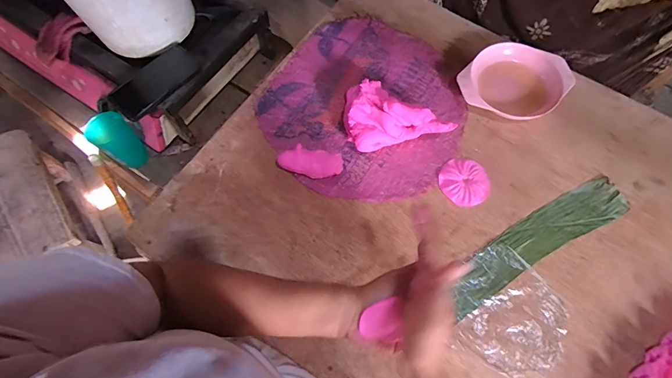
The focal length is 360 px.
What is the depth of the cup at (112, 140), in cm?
77.2
